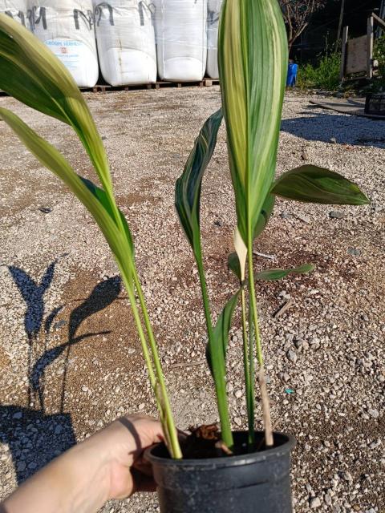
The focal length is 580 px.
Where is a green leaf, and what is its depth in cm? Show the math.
Location: (196, 178)
Edge pixels: (192, 248), (220, 109)
Size in the image = sqrt((220 - 192)**2 + (248 - 109)**2) = 142 px
Actual size ~ 16.8 cm
Distance from the camera = focal length * actual size / size in the image = 580 * 16.8 / 142 = 68.6 cm
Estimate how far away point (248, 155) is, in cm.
59.9
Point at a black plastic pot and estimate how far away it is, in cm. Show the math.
Location: (226, 479)
Edge pixels: (157, 484), (289, 476)
Size in the image = sqrt((289 - 157)**2 + (484 - 476)**2) = 132 px
Actual size ~ 13.2 cm
Distance from the camera = focal length * actual size / size in the image = 580 * 13.2 / 132 = 58.0 cm
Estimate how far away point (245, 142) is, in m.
0.59
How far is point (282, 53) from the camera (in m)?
0.61
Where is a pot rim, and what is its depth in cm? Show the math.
Location: (226, 458)
Edge pixels: (147, 460), (295, 444)
Size in the image = sqrt((295 - 147)**2 + (460 - 444)**2) = 149 px
Actual size ~ 14.7 cm
Distance from the camera = focal length * actual size / size in the image = 580 * 14.7 / 149 = 57.2 cm
